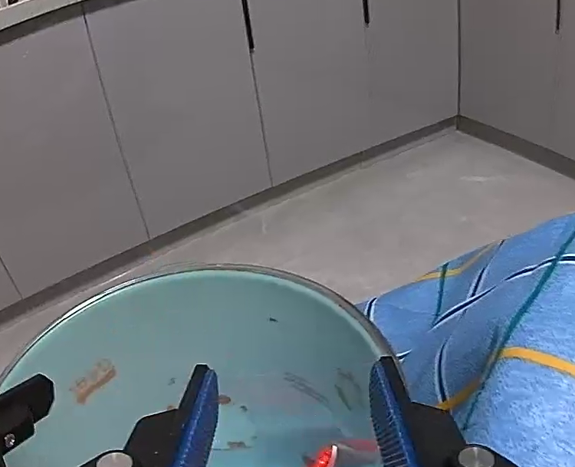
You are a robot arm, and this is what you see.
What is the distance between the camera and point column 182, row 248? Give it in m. In camera coordinates, point column 182, row 248 has a depth of 1.36 m.
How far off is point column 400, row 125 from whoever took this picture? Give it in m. From the lens, point column 400, row 125 is about 1.60 m away.
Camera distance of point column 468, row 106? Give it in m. From where the picture was taken, point column 468, row 106 is about 1.68 m away.
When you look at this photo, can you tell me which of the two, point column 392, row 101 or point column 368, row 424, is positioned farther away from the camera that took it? Between point column 368, row 424 and point column 392, row 101, the one that lies farther from the camera is point column 392, row 101.
